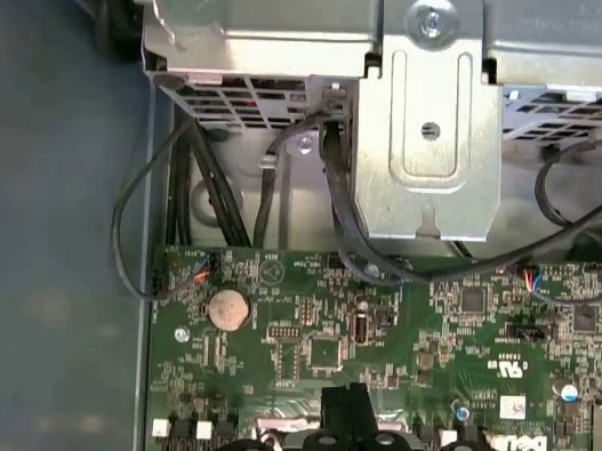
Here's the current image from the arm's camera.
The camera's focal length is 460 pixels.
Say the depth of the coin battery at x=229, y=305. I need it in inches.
Approximately 9 inches.
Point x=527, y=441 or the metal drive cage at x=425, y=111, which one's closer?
The metal drive cage at x=425, y=111.
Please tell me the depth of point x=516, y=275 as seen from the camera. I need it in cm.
Approximately 23 centimeters.
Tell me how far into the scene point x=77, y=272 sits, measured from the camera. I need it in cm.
Approximately 16 centimeters.
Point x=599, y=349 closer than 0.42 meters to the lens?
Yep.
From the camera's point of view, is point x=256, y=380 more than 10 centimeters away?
Yep.
